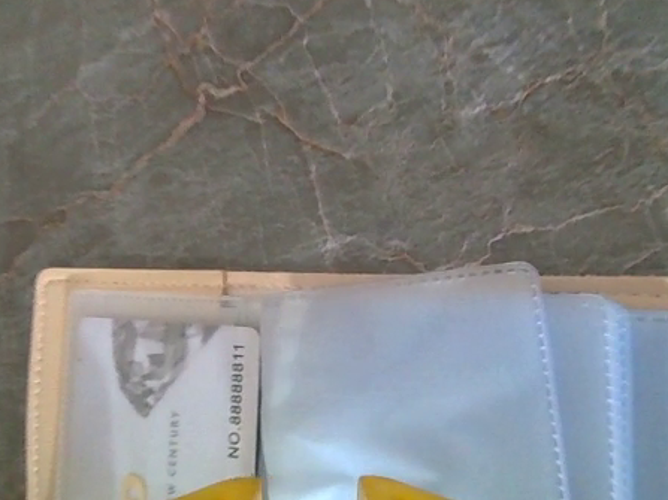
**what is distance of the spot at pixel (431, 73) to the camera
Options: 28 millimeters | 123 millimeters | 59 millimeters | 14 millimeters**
123 millimeters

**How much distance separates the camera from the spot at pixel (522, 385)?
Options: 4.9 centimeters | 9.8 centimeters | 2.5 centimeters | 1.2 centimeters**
9.8 centimeters

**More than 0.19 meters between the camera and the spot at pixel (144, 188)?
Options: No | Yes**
No

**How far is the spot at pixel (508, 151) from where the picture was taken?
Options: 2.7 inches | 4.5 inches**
4.5 inches

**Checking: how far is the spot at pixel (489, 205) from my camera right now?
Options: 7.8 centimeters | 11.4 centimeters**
11.4 centimeters

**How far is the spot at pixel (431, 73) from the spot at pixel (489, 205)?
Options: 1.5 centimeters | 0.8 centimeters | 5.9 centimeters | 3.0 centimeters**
3.0 centimeters

